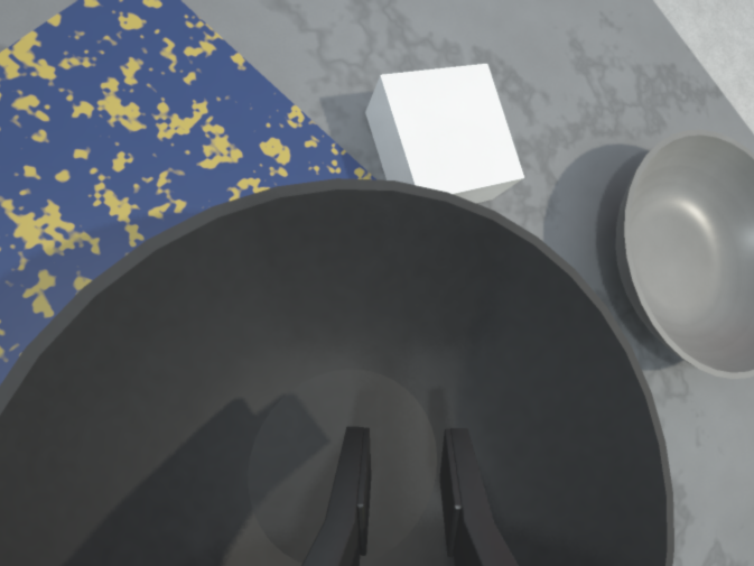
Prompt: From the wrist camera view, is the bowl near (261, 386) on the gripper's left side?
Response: Yes.

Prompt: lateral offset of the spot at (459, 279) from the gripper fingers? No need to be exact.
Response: Right 2 cm.

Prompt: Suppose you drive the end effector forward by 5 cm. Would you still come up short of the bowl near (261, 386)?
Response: No.

